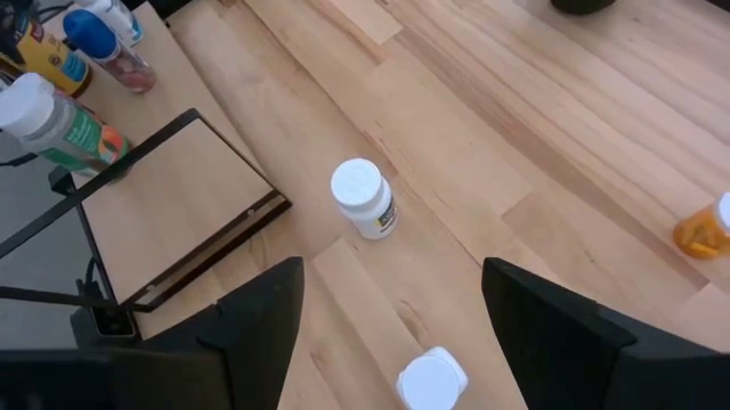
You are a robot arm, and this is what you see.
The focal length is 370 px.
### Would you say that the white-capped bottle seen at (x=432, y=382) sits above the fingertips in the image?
no

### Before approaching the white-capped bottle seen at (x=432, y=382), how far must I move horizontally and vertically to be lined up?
right 38 mm / down 145 mm

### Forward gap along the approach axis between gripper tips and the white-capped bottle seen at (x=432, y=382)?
101 mm

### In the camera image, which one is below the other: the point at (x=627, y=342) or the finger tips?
the point at (x=627, y=342)

